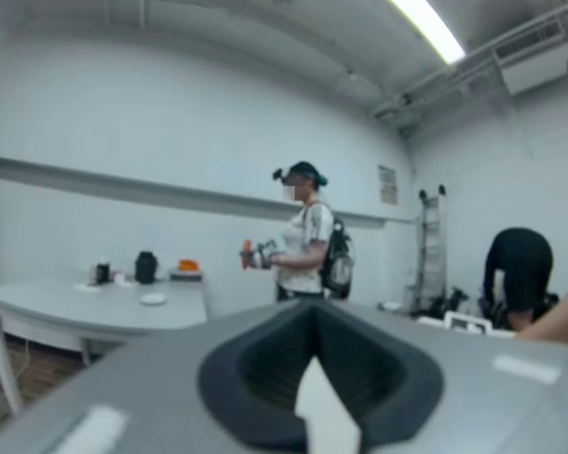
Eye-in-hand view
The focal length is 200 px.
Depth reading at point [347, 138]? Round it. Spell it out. two hundred twenty-eight centimetres
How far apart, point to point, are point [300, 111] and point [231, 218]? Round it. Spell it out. one hundred thirty-eight centimetres
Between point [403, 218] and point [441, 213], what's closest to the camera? point [441, 213]
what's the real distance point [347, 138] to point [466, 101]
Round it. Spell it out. two hundred one centimetres
